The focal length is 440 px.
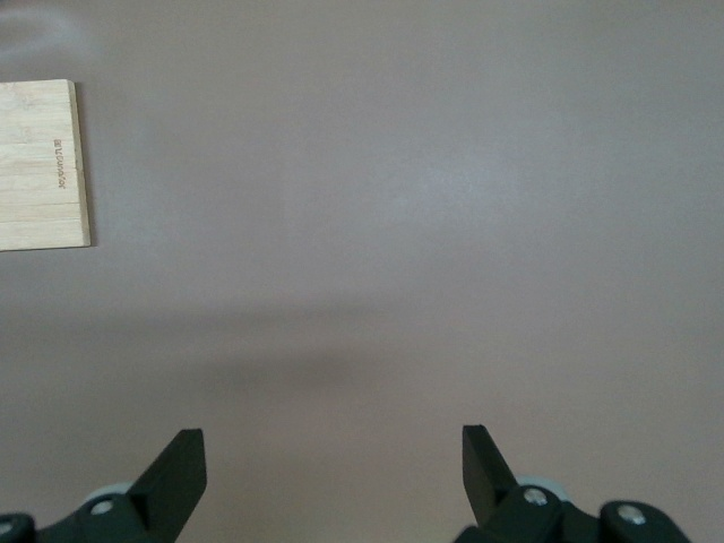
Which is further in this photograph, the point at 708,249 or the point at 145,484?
the point at 708,249

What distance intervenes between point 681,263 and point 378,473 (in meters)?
0.54

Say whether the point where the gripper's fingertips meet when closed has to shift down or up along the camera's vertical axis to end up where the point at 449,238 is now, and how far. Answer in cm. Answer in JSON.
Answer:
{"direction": "up", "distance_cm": 11.0}

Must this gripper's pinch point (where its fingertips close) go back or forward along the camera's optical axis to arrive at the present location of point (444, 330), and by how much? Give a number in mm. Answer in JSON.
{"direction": "forward", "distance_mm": 475}

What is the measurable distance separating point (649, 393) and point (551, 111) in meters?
0.43

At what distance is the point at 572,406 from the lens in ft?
2.09

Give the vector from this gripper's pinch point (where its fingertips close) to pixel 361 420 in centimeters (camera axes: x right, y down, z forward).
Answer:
(0.6, 16.0, 49.1)

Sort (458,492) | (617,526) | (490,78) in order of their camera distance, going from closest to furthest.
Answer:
(617,526)
(490,78)
(458,492)

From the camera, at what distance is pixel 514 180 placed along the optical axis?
0.62 metres

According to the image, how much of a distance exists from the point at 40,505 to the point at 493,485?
0.86 m

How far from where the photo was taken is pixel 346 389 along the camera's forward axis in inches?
25.68

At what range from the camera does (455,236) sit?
62.9cm

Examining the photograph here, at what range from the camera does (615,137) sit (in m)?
0.61

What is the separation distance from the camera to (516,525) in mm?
96

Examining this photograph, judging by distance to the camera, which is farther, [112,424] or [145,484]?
[112,424]

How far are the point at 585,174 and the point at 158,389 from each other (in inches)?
27.74

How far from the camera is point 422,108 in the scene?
61.8 centimetres

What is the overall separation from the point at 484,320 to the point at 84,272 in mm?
605

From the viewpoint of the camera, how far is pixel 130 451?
0.68 m

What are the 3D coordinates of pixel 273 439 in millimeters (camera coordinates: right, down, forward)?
(-139, 253, 664)

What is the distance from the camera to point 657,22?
593mm

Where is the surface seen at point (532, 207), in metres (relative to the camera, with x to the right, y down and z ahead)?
(0.238, -0.093, 0.620)

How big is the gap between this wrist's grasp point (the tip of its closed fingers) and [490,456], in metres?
0.06

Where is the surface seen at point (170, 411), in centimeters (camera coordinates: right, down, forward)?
(-29.9, 21.2, 67.0)

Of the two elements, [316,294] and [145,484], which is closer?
[145,484]

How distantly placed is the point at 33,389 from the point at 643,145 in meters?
0.98

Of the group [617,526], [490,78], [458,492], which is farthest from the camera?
[458,492]
